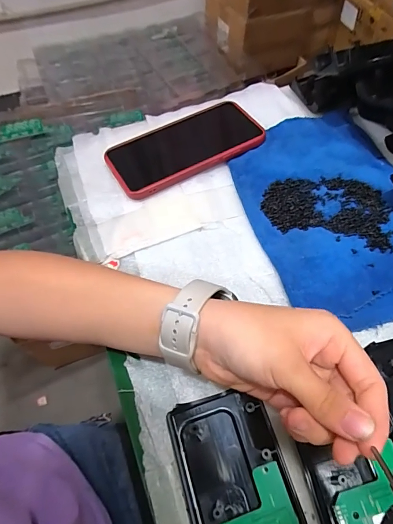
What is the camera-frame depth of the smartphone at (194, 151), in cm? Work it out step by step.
Edge pixels: (116, 179), (253, 117)
Actual size across the view ≈ 16.3 cm
Size in the image = √((253 − 116)² + (179 − 117)²) = 150 px
Focal length ≈ 370 px
Depth = focal length × actual size ÷ size in the image = 370 × 16.3 ÷ 150 = 40.2 cm
